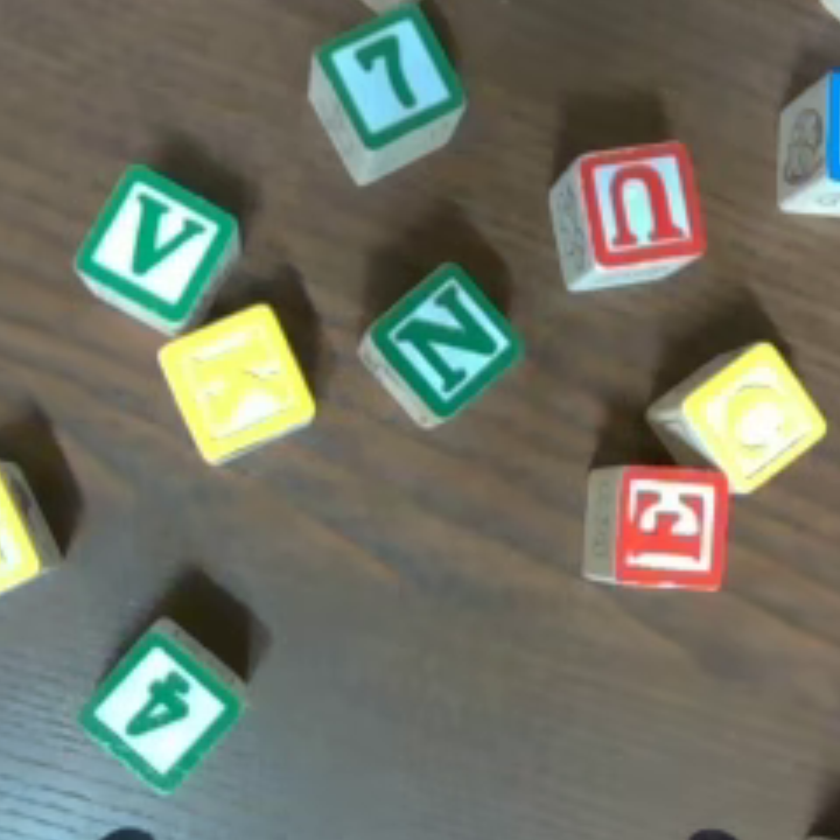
Does the yellow cube seen at (232,369) have a width larger than 0.015 m? Reply YES or NO.
YES.
depth from camera for the yellow cube seen at (232,369)
Give it in meters.
0.28
